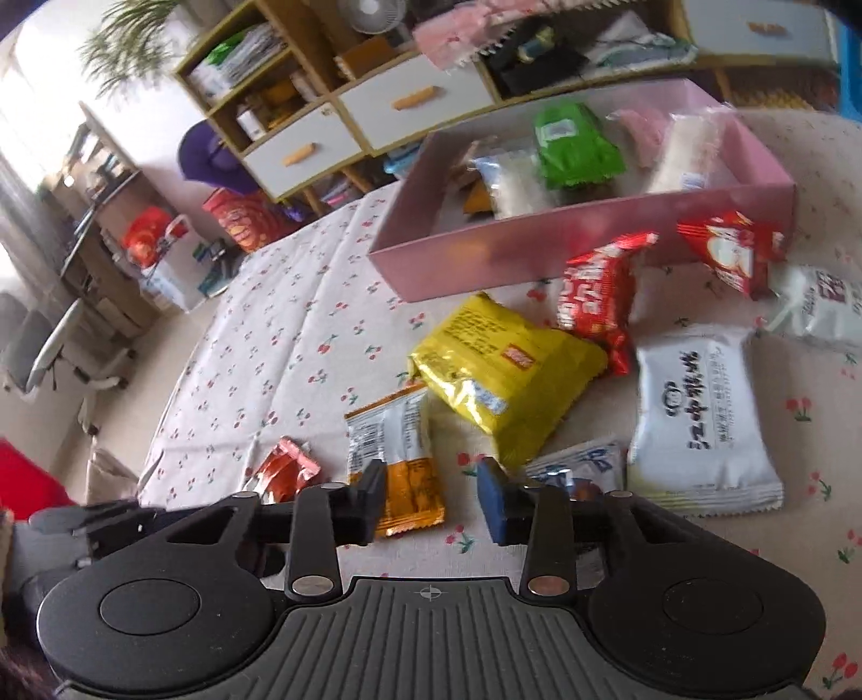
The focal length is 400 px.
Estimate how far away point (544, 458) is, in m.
0.158
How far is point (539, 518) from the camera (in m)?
0.077
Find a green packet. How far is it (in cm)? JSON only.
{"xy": [574, 145], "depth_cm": 22.2}
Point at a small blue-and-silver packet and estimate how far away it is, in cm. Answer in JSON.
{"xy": [578, 468], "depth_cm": 14.6}
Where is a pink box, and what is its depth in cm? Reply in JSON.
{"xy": [539, 252], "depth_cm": 20.6}
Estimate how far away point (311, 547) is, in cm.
6.7
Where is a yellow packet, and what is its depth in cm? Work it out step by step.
Position in the image: (498, 366)
Edges: (461, 416), (548, 327)
Size in pixels = √((548 − 461)² + (416 − 327)²) = 124 px
Real size ≈ 5.4 cm
Distance = focal length × real size / size in pixels = 400 × 5.4 / 124 = 17.4 cm
